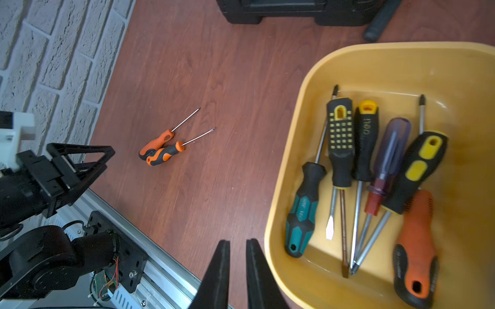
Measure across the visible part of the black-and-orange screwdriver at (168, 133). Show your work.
Physical span ≈ 15.8 cm
Edges: (139, 157), (200, 108)
Span in pixels = sqrt((200 - 139)^2 + (157 - 108)^2) = 78 px
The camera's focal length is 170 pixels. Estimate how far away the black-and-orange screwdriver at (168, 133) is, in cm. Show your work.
Depth = focal length * physical span / span in pixels = 170 * 15.8 / 78 = 34.4 cm
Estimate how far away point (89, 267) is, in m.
0.308
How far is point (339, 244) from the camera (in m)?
0.206
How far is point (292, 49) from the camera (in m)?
0.272
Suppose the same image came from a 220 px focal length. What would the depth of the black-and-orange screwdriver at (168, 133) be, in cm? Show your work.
Depth = focal length * physical span / span in pixels = 220 * 15.8 / 78 = 44.6 cm
